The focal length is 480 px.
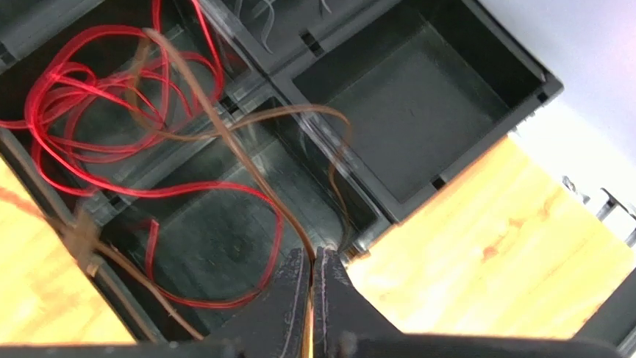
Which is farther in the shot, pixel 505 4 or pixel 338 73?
pixel 505 4

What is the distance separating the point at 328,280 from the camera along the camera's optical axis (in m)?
0.11

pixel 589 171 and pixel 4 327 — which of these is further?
pixel 589 171

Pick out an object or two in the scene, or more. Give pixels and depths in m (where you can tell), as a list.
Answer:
- black compartmented plastic bin (420, 65): 0.386 m
- thin brown wire (219, 127)

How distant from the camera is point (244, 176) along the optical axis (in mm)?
359

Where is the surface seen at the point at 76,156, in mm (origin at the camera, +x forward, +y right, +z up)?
(358, -185, 17)

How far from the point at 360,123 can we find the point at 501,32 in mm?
121

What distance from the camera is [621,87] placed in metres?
0.35

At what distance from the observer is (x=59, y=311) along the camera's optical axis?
33.8 cm

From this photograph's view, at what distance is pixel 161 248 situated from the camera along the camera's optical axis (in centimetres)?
34.6

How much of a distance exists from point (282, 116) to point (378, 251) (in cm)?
12.4

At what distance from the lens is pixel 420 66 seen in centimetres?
38.6

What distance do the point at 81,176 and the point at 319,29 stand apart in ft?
0.64

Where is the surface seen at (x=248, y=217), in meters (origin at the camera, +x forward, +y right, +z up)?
(0.354, -0.052, -0.029)

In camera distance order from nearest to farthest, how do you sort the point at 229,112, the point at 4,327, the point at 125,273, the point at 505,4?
the point at 229,112
the point at 125,273
the point at 4,327
the point at 505,4

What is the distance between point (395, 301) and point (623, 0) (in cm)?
24.6

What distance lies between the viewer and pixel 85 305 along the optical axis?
1.114 feet

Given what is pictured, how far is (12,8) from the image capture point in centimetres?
39.4
